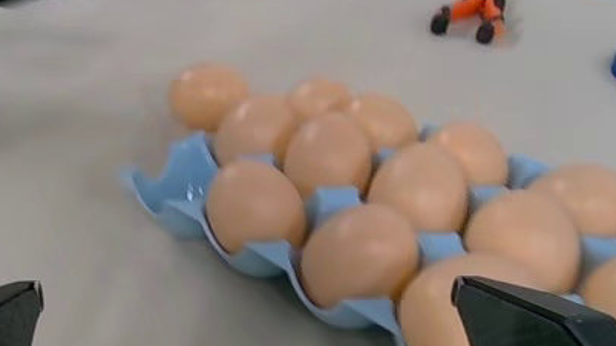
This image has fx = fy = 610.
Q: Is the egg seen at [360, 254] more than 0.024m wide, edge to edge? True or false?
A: true
